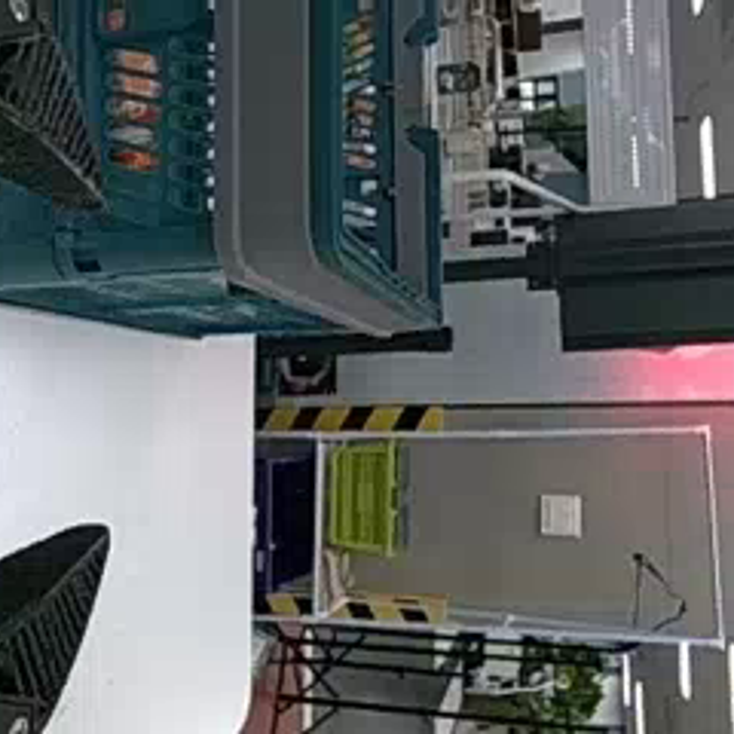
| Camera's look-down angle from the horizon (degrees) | 15 |
